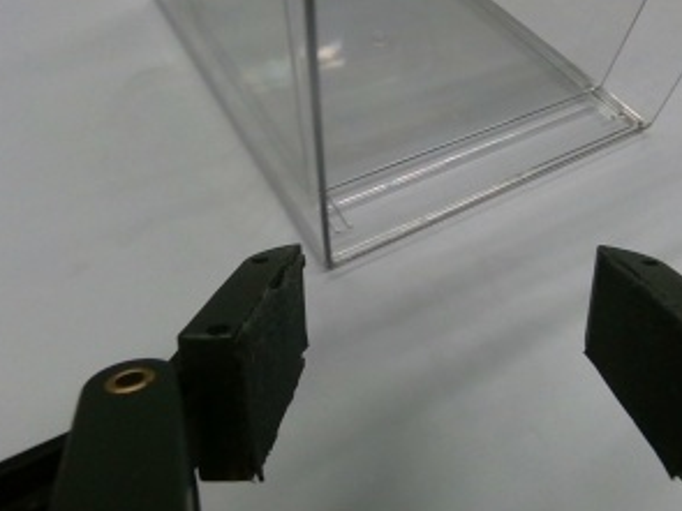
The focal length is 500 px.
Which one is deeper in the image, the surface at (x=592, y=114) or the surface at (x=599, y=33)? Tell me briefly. The surface at (x=599, y=33) is further away.
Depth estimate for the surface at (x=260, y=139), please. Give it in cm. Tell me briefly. Looks like 20.2 centimetres.
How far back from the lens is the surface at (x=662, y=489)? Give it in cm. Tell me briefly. 12.4 centimetres.
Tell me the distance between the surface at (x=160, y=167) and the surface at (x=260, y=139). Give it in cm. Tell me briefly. Just about 3.8 centimetres.
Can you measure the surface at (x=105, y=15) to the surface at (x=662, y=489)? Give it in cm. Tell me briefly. 29.4 centimetres or so.
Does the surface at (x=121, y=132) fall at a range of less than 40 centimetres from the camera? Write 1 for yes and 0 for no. 1
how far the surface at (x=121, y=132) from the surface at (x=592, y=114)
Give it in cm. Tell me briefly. 19.8 centimetres or so.
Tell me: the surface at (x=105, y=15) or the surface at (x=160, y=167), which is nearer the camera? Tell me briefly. I'd say the surface at (x=160, y=167).
